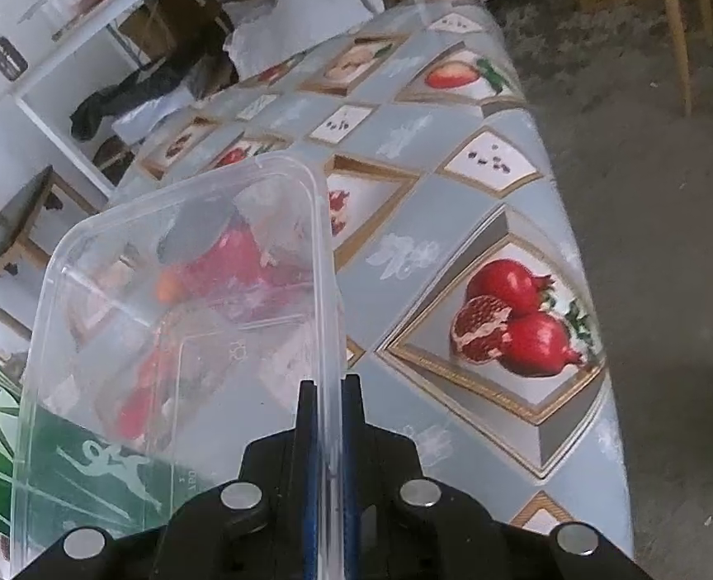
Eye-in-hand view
Where along the depth axis is the surface at (x=365, y=548), counting from the camera?
Options: 7 centimetres | 10 centimetres
-> 7 centimetres
From the camera, how far is the surface at (x=149, y=557)?
Options: 4 centimetres | 1 centimetre | 2 centimetres | 7 centimetres
-> 7 centimetres
what depth is the surface at (x=273, y=271) at
Options: 9 centimetres | 16 centimetres
-> 16 centimetres
Any idea how far the surface at (x=420, y=231) is from the surface at (x=35, y=270)?
Options: 329 centimetres | 158 centimetres
-> 158 centimetres
